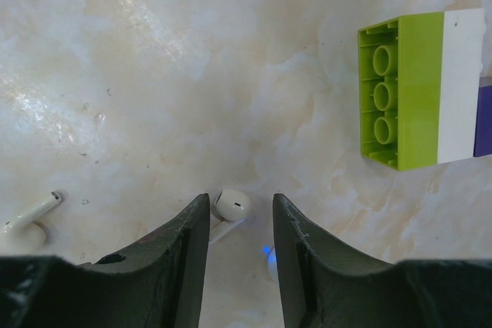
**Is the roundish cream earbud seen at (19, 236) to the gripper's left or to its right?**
Pretty sure it's left.

